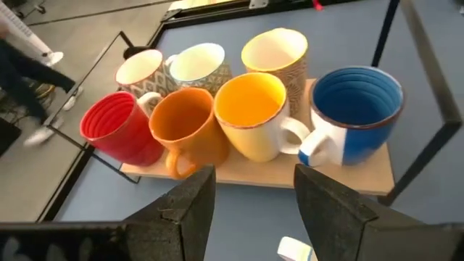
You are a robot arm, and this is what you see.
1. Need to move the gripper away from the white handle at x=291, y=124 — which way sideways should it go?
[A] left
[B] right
A
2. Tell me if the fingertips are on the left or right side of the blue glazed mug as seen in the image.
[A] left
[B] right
A
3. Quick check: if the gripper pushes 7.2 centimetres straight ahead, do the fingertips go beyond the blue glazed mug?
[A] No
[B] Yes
A
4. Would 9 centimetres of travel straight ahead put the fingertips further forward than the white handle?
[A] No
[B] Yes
A
